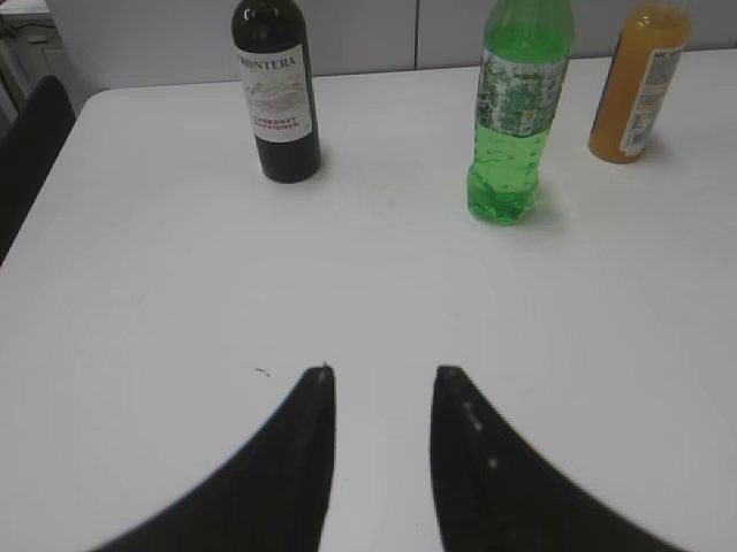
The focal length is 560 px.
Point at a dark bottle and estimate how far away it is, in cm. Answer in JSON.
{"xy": [275, 91], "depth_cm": 48.4}
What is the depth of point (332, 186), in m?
0.55
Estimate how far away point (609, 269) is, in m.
0.47
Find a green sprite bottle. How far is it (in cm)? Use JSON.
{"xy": [519, 109], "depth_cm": 41.6}
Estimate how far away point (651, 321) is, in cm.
43.4
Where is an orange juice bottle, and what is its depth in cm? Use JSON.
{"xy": [636, 79], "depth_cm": 50.2}
